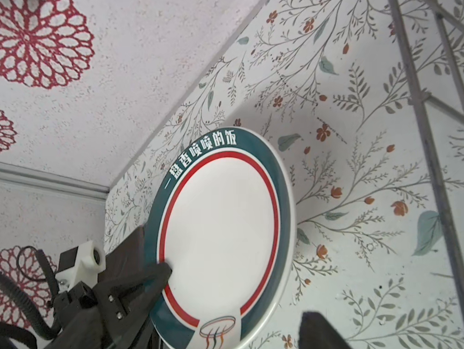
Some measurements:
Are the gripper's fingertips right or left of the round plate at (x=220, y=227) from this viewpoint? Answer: left
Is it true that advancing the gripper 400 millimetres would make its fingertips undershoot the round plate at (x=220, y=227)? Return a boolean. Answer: false
